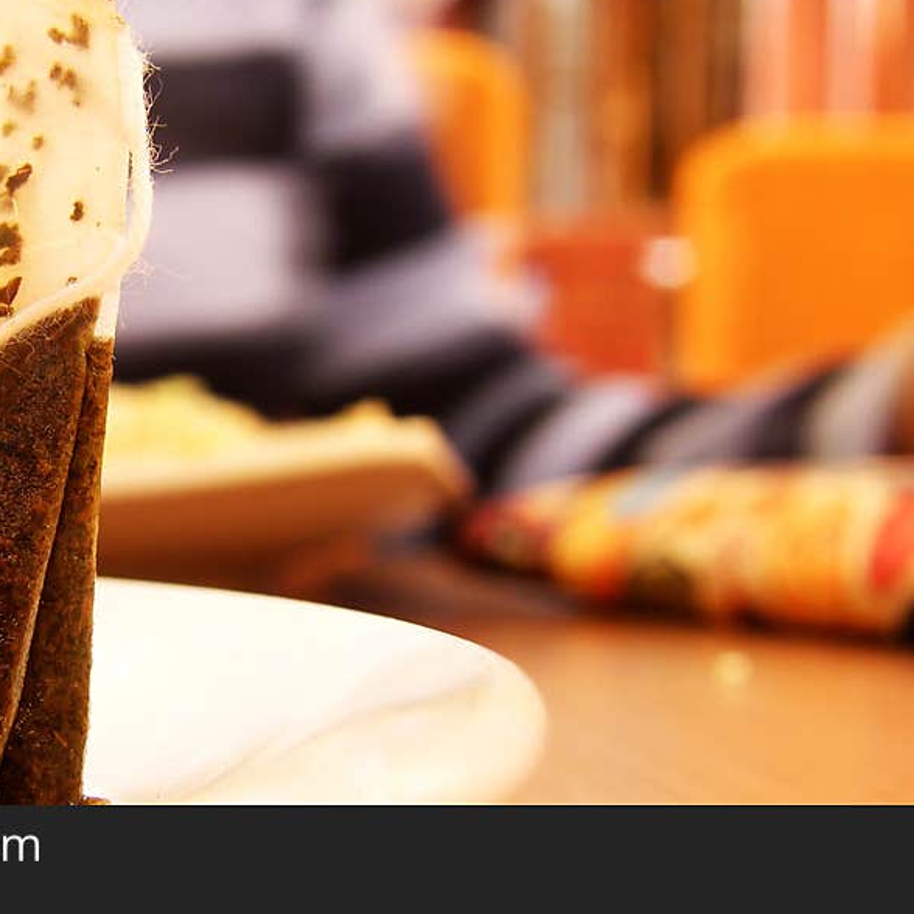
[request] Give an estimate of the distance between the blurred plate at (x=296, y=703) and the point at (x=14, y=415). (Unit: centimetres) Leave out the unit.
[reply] 4.3
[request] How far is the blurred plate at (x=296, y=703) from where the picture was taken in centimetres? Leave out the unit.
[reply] 22.0
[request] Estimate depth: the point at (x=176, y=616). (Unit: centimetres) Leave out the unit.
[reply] 23.0
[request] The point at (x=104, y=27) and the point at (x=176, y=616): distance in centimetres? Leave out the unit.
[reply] 6.5
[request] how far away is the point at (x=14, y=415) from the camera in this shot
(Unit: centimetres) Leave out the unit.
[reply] 22.0
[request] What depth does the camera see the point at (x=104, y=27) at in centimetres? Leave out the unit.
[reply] 22.1
